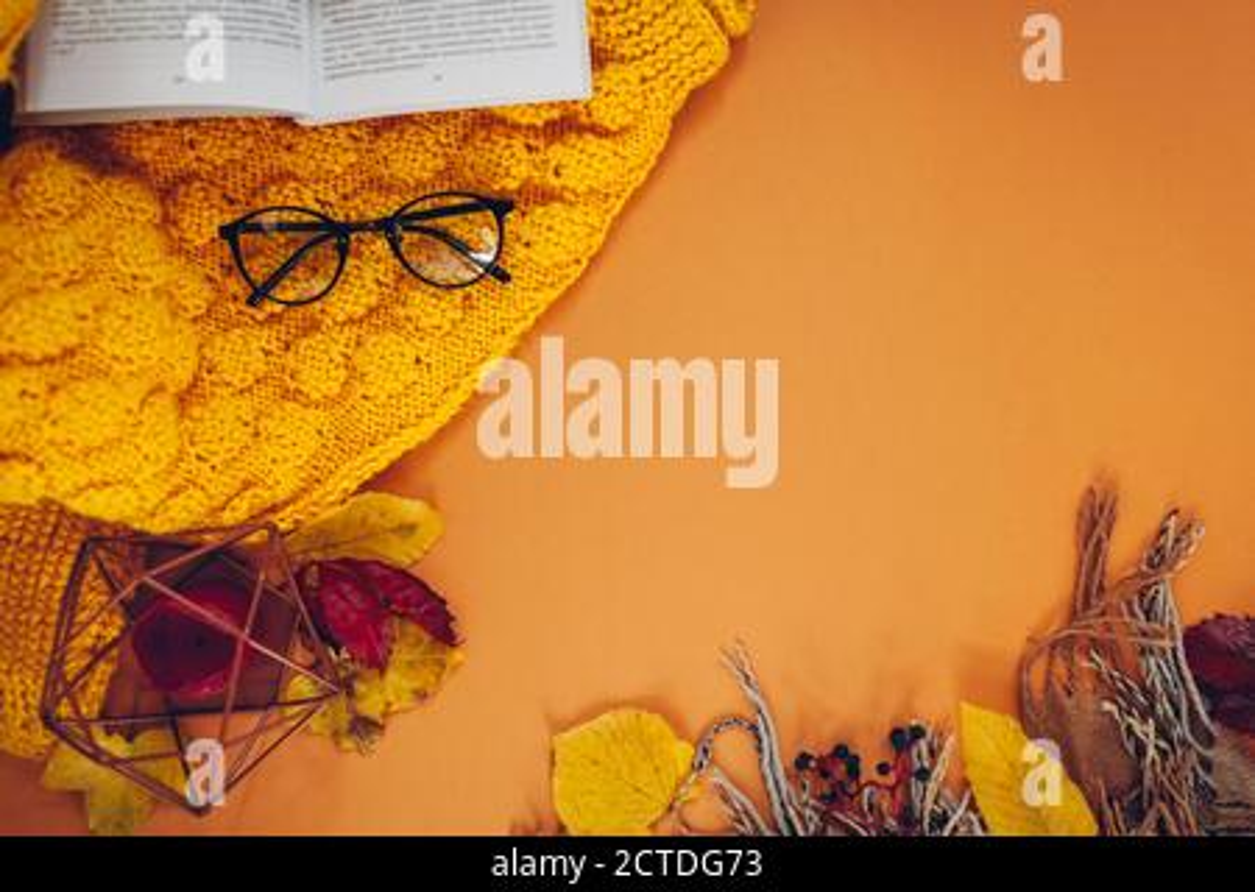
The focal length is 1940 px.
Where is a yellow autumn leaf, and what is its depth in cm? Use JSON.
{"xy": [383, 689], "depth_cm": 97.8}
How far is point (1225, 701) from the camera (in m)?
0.954
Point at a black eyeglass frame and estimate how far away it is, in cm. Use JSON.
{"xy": [358, 227], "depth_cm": 96.3}
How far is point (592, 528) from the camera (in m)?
0.998
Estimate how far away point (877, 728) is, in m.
0.987
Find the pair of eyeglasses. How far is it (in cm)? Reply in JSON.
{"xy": [324, 246], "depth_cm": 97.3}
